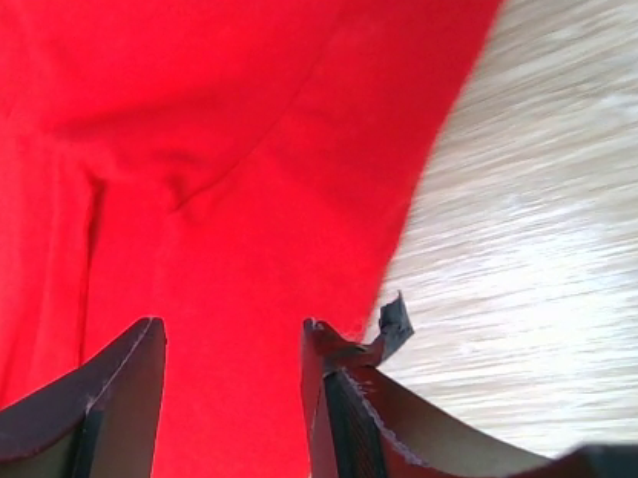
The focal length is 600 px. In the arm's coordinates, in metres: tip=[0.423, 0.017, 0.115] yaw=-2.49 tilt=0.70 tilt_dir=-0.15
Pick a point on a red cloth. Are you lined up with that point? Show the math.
Red cloth: at (200, 86)
Spot straight below the gripper: (366, 221)
Error right in the image ≈ -0.070 m
Error up in the image ≈ 0.046 m
Image right, in the arm's axes = (cos(yaw), sin(yaw)) = (cos(-2.49), sin(-2.49)) = (-0.795, -0.606)
Image up, in the arm's axes = (-sin(yaw), cos(yaw)) = (0.606, -0.795)
Move = error right * image right + error up * image up = -0.070 * (-0.795, -0.606) + 0.046 * (0.606, -0.795) = (0.084, 0.006) m
Target = tip + move = (0.423, 0.017) + (0.084, 0.006) = (0.507, 0.023) m
Distance to move = sqrt(0.084^2 + 0.006^2) = 0.084 m
Lined up (within 0.02 m)? 0.084 >= 0.02, so no
